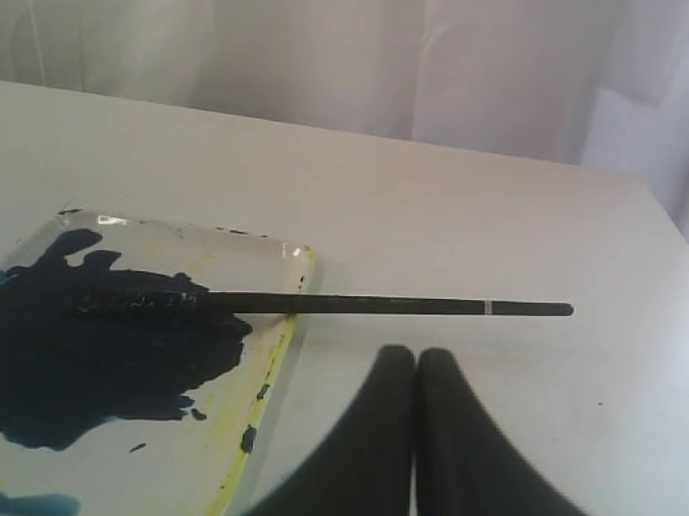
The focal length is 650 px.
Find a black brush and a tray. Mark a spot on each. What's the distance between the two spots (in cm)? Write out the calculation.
Black brush: pixel (161, 304), depth ≈ 43.9 cm
Tray: pixel (141, 481), depth ≈ 32.2 cm
Offset across the image ≈ 7.9 cm
Depth offset = 43.9 − 32.2 = 11.7 cm
Straight-line distance = √(offset across the image² + depth offset²) = √(7.9² + 11.7²) = 14.1 cm
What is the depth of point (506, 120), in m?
0.795
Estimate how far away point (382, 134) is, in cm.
80.9
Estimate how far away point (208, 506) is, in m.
0.315
